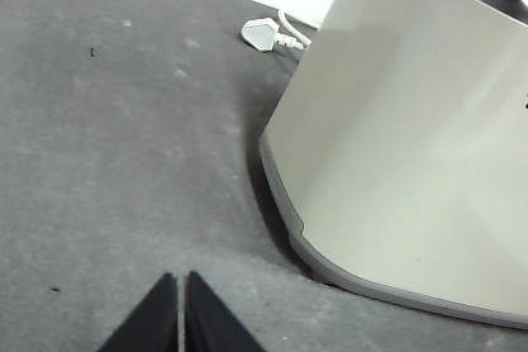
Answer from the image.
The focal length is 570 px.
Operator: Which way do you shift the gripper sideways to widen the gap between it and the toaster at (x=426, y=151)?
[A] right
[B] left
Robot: B
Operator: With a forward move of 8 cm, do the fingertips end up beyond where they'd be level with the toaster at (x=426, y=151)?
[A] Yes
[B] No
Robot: B
